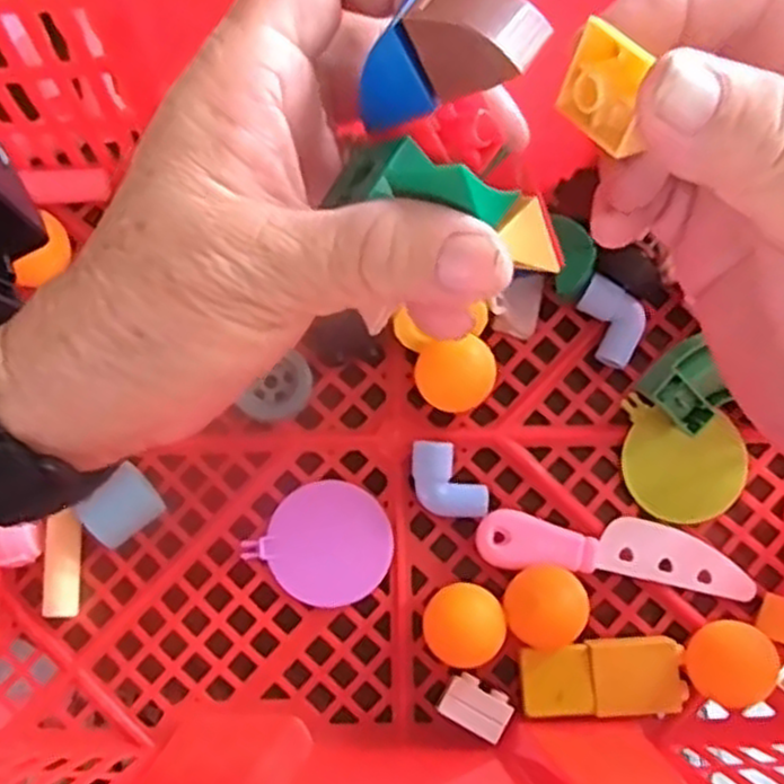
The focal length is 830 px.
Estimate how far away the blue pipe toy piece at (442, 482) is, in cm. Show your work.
Opposite edges: (449, 443), (449, 519)
Actual size parallel to the image plane: about 3.6 cm
Apparent size = 519 - 443 = 76 px
Distance from the camera = focal length * actual size / apparent size = 830 * 3.6 / 76 = 39.3 cm
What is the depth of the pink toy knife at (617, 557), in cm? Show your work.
Opposite edges: (475, 539), (752, 579)
Actual size parallel to the image plane: about 13.1 cm
Apparent size = sqrt((752 - 475)^2 + (579 - 539)^2) = 280 px
Distance from the camera = focal length * actual size / apparent size = 830 * 13.1 / 280 = 38.8 cm
